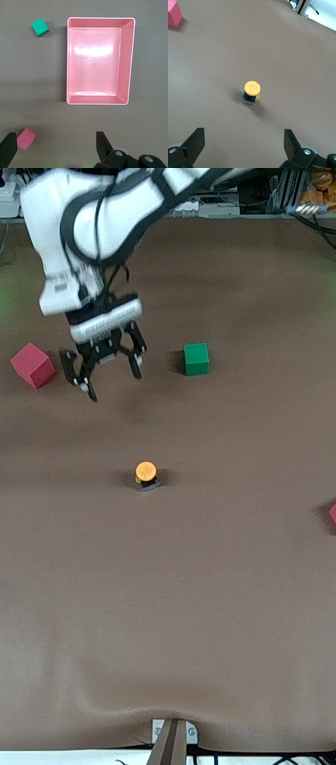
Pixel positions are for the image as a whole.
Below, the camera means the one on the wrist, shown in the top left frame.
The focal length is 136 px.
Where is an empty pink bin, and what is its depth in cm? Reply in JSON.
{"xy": [126, 61], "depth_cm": 53.3}
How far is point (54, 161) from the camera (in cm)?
69.2
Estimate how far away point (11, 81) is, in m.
0.623
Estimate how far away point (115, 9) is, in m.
0.560
